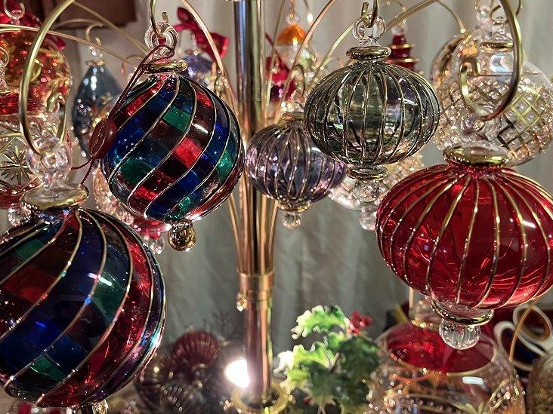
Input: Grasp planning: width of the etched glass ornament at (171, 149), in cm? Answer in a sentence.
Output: In reality, the etched glass ornament at (171, 149) is 6.7 cm wide.
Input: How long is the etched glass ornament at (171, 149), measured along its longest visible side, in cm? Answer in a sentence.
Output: At its longest, the etched glass ornament at (171, 149) measures roughly 10.3 cm.
